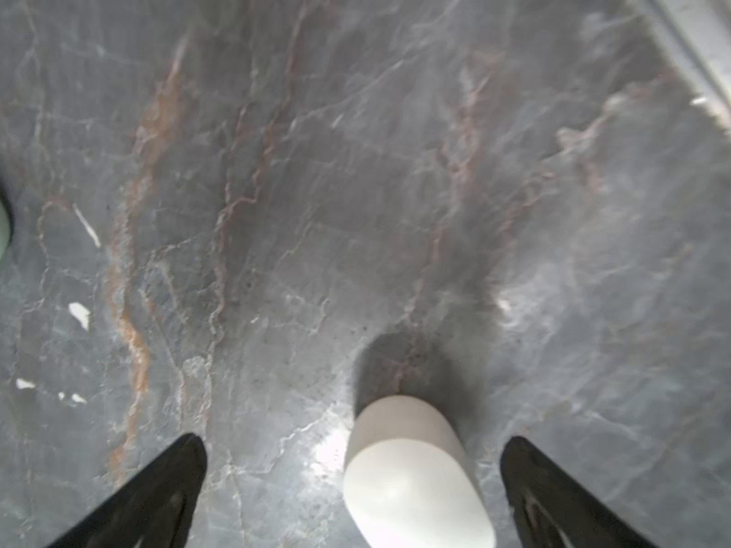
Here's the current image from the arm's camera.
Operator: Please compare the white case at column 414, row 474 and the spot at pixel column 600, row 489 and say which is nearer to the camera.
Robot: white case at column 414, row 474
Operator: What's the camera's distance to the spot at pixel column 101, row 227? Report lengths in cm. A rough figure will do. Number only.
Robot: 11
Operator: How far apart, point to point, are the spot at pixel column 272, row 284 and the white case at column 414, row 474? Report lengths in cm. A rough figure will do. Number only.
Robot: 7
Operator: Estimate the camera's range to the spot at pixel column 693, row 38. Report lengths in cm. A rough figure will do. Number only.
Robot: 8
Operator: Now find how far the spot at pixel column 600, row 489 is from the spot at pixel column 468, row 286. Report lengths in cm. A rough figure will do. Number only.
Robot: 9
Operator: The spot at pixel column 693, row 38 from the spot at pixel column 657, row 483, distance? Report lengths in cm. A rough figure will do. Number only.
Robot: 14
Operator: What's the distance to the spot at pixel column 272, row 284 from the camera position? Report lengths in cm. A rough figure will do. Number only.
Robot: 11
